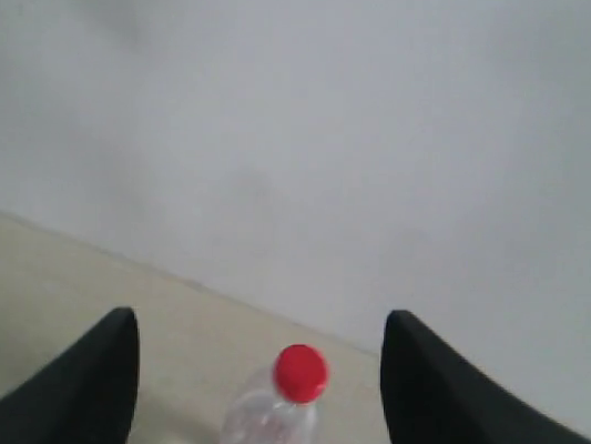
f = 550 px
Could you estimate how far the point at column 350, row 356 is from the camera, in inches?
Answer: 23.7
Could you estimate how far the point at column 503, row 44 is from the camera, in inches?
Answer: 13.7
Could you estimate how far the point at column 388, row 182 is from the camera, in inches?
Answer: 17.6
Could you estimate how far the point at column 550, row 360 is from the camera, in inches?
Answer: 21.4
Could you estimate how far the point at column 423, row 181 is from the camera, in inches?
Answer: 17.3
